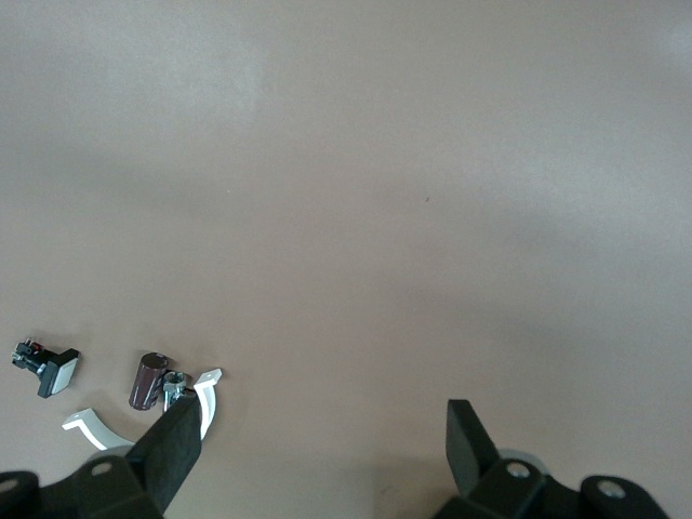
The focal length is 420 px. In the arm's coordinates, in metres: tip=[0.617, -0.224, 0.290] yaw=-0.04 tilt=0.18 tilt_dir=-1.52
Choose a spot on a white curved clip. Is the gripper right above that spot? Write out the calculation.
White curved clip: pixel (209, 409)
Where the gripper would land: (334, 248)
Gap right in the image ~ -0.153 m
Gap up in the image ~ -0.188 m
Image right, in the arm's axes = (cos(yaw), sin(yaw)) = (cos(-0.04), sin(-0.04)) = (0.999, -0.040)
Image up, in the arm's axes = (-sin(yaw), cos(yaw)) = (0.040, 0.999)
Move = gap right * image right + gap up * image up = -0.153 * (0.999, -0.040) + (-0.188) * (0.040, 0.999) = (-0.160, -0.182) m
Goal = tip + move = (0.617, -0.224) + (-0.160, -0.182) = (0.457, -0.406) m
Distance to move = sqrt((-0.160)**2 + (-0.182)**2) = 0.242 m
Lined up (within 0.02 m)? 0.242 >= 0.02, so no
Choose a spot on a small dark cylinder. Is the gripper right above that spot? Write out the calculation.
Small dark cylinder: pixel (147, 381)
Where the gripper would land: (334, 248)
Gap right in the image ~ -0.215 m
Gap up in the image ~ -0.145 m
Image right, in the arm's axes = (cos(yaw), sin(yaw)) = (cos(-0.04), sin(-0.04)) = (0.999, -0.040)
Image up, in the arm's axes = (-sin(yaw), cos(yaw)) = (0.040, 0.999)
Move = gap right * image right + gap up * image up = -0.215 * (0.999, -0.040) + (-0.145) * (0.040, 0.999) = (-0.221, -0.136) m
Goal = tip + move = (0.617, -0.224) + (-0.221, -0.136) = (0.396, -0.360) m
Distance to move = sqrt((-0.221)**2 + (-0.136)**2) = 0.259 m
Lined up (within 0.02 m)? 0.259 >= 0.02, so no
